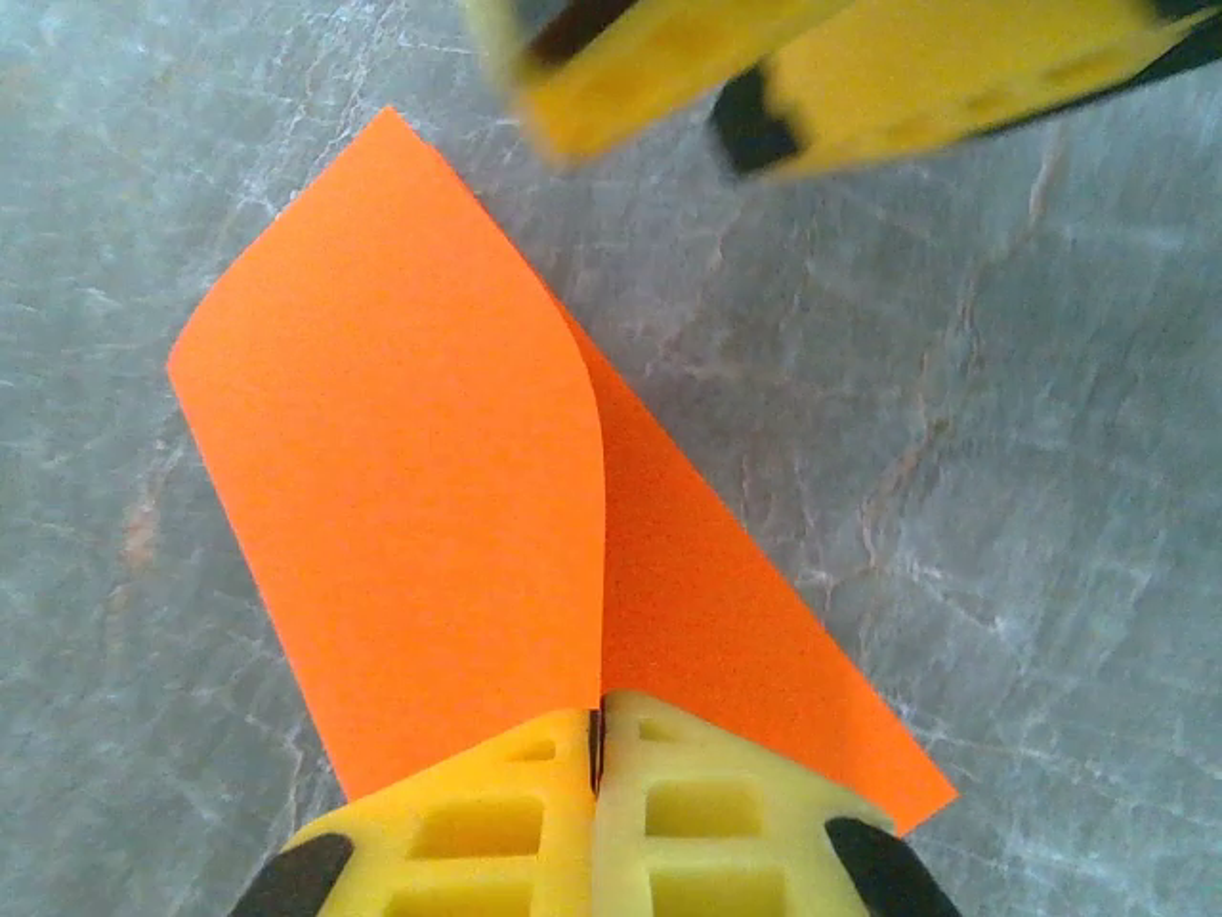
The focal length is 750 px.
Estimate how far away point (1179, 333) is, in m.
0.135
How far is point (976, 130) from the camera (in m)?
0.109
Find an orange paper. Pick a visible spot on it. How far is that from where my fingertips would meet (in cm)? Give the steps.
Where the fingertips would meet: at (611, 738), depth ≈ 9.4 cm
Orange paper: at (409, 421), depth ≈ 16.9 cm
Forward = object depth - fingertip depth = 16.9 - 9.4 = 7.5 cm
Right of the fingertips ≈ -4.4 cm
Down from the fingertips ≈ -4.4 cm
Distance = √(forward² + right² + down²) = √(7.5² + (-4.4)² + (-4.4)²) = 9.7 cm
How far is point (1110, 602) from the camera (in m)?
0.127
